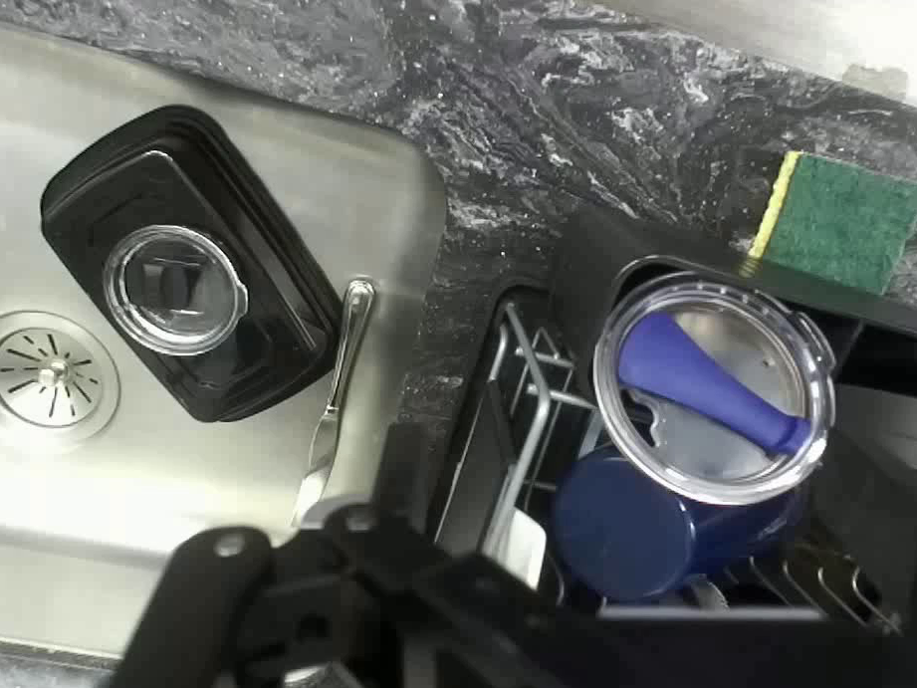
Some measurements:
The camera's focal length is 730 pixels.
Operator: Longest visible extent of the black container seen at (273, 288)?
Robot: That's around 0.218 metres.
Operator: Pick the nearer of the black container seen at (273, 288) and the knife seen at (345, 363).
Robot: Looks like the black container.
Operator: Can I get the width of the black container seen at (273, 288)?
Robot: My estimate is 0.136 metres.
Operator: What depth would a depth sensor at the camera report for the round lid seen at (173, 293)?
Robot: Its depth is about 0.482 metres.
